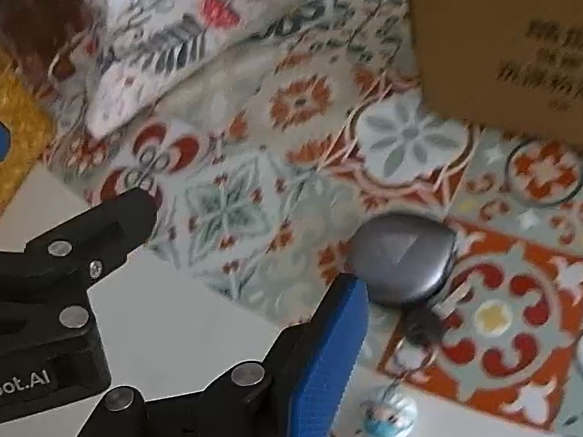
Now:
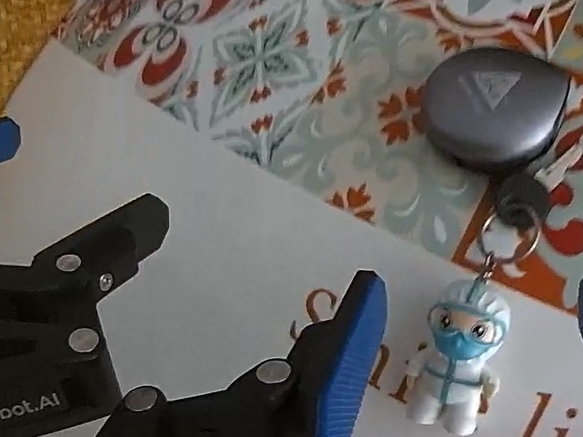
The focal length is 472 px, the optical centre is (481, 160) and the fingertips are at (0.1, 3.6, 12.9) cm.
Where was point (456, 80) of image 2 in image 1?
[371, 241]
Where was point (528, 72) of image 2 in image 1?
[423, 233]
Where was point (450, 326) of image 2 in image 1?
[372, 417]
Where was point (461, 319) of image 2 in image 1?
[379, 412]
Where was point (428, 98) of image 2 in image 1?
[352, 251]
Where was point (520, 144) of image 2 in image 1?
[417, 289]
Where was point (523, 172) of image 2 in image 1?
[423, 307]
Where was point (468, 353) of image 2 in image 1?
[386, 435]
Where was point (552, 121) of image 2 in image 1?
[442, 268]
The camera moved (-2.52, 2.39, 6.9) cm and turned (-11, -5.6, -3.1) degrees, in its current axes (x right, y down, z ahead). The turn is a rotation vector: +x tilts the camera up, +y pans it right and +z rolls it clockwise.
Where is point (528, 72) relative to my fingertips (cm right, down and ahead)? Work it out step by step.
Same point in image 1: (423, 233)
Lens distortion: small
With the camera's turn undone = (423, 233) rotated by (11, 5.6, 3.1) degrees = (469, 140)
Parallax in y = 140 - 72 = 68 px
Pixels from centre = 140 - 160 = -20 px
Depth = (focal length × move down - pixels from centre × move ahead) / parallax = (472 × 2.39 - (-20) × 6.9) / 68 = (1128.08 - (-138)) / 68 = 1266.08 / 68 = 18.6 cm
Right of the camera = (x - centre x) × depth / focal length = (528 - 481) × 18.6 / 472 = 1.9 cm
Down from the camera = (y - centre y) × depth / focal length = (72 - 160) × 18.6 / 472 = -3.5 cm
Offset = (right, down, depth) - fingertips = (1.9, -3.5, 18.6) - (0.1, 3.6, 12.9) = (1.8, -7.1, 5.7) cm
Is that point where the fingertips would close? no
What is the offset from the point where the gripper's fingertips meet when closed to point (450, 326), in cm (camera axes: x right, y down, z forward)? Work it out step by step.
Same point in image 1: (372, 417)
Lens distortion: too large to triangulate
Estimated depth ≈ 14.7 cm
Right of the camera ≈ -1.0 cm
Down from the camera ≈ 5.4 cm
Offset = (right, down, depth) - fingertips = (-1.0, 5.4, 14.7) - (0.1, 3.6, 12.9) = (-1.1, 1.8, 1.8) cm
Is that point where the fingertips would close? no
